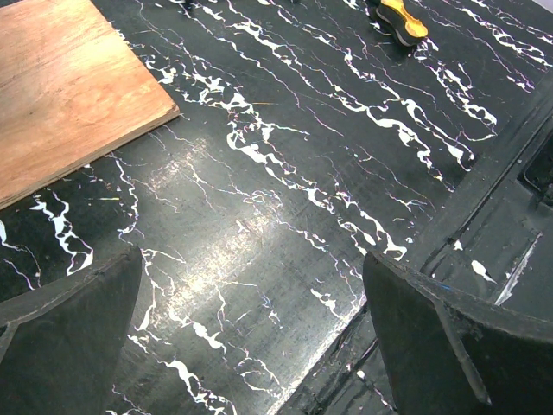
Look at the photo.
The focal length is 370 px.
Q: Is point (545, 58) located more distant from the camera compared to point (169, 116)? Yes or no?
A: Yes.
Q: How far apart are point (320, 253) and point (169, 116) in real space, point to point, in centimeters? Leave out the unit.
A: 20.9
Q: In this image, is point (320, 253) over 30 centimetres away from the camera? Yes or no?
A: Yes.
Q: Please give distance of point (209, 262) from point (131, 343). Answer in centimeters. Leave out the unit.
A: 9.3
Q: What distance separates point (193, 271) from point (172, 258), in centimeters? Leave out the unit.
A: 2.3
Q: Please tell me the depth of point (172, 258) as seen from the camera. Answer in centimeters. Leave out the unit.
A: 33.4
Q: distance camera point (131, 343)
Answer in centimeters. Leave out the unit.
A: 29.8
